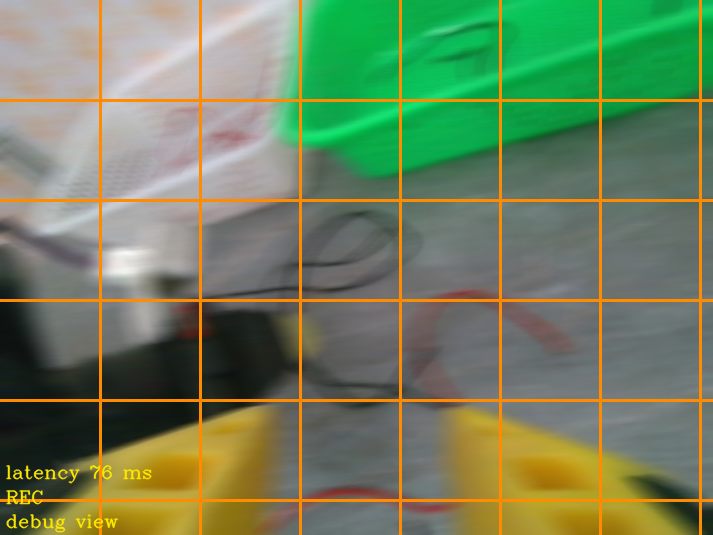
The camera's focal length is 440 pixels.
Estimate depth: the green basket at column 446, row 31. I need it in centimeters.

48.8

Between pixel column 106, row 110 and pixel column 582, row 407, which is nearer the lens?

pixel column 582, row 407

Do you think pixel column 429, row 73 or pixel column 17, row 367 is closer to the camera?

pixel column 17, row 367

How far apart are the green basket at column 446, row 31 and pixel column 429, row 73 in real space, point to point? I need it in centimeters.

6.2

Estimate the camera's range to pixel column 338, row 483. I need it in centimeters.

30.3

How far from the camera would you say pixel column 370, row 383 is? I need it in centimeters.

32.8

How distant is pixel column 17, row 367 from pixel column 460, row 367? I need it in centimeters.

24.8

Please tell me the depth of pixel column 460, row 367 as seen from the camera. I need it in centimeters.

30.5

